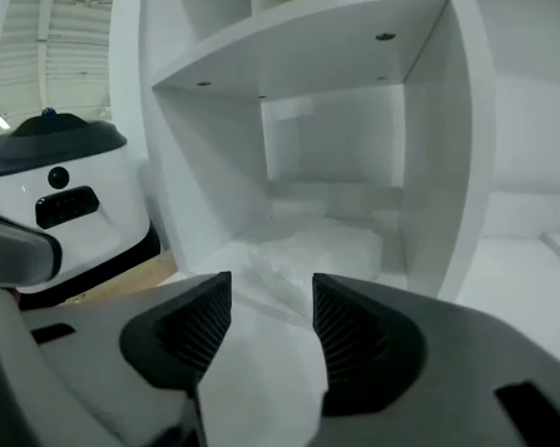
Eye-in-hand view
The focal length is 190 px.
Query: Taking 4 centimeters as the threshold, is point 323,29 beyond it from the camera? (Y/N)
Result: Y
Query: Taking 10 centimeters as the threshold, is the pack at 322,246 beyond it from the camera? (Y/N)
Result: Y
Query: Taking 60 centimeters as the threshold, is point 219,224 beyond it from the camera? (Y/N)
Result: N
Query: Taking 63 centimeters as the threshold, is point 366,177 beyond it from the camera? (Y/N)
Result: N
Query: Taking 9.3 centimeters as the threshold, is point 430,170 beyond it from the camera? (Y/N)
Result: Y
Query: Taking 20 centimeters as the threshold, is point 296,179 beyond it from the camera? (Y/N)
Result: Y
